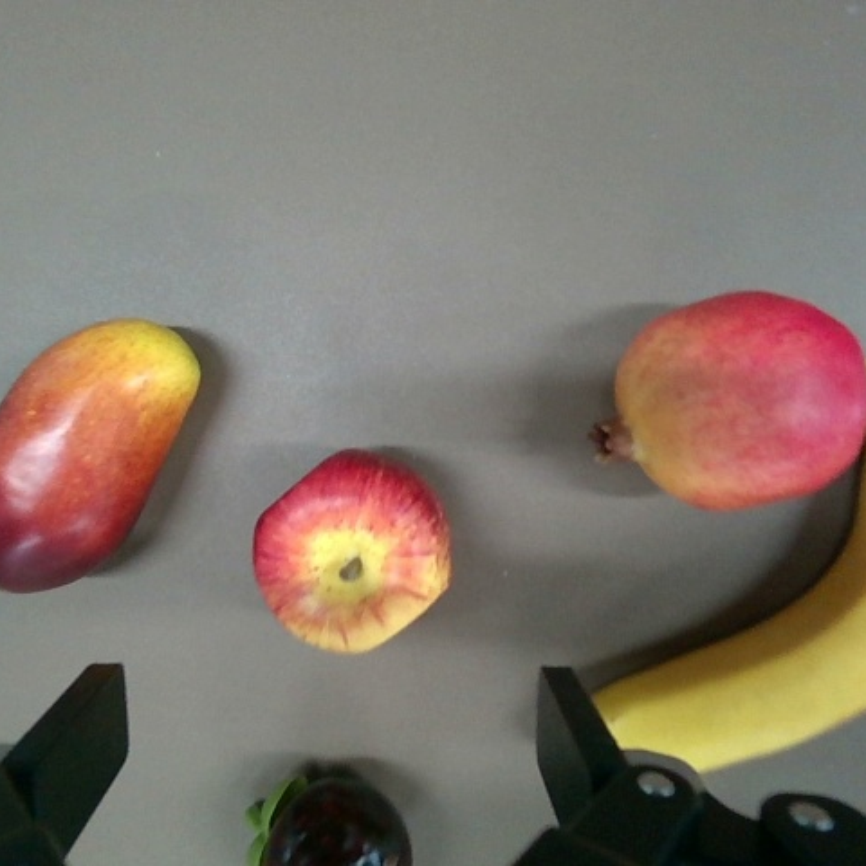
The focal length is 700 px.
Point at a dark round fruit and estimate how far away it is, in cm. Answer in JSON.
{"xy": [340, 821], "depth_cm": 26.1}
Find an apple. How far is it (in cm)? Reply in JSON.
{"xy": [352, 549], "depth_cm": 23.2}
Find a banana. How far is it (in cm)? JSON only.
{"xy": [825, 659], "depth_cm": 24.6}
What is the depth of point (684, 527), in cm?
28.2
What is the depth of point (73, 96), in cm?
29.1
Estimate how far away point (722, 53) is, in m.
0.27
